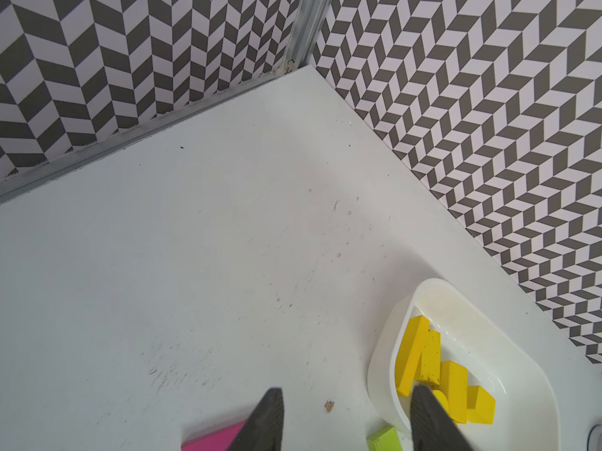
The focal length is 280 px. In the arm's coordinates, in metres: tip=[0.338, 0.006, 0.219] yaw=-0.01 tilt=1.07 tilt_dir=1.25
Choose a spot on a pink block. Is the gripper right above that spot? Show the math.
Pink block: pixel (213, 444)
Where the gripper would land: (222, 398)
Offset right in the image ≈ -0.004 m
Offset up in the image ≈ -0.031 m
Image right, in the arm's axes = (cos(yaw), sin(yaw)) = (cos(-0.01), sin(-0.01)) = (1.000, -0.010)
Image up, in the arm's axes = (-sin(yaw), cos(yaw)) = (0.010, 1.000)
Move = offset right × image right + offset up × image up = -0.004 × (1.000, -0.010) + (-0.031) × (0.010, 1.000) = (-0.004, -0.031) m
New position = tip + move = (0.338, 0.006) + (-0.004, -0.031) = (0.334, -0.025) m
Length of the move = √((-0.004)² + (-0.031)²) = 0.031 m
Lined up (within 0.02 m)? 0.031 ≥ 0.02, so no
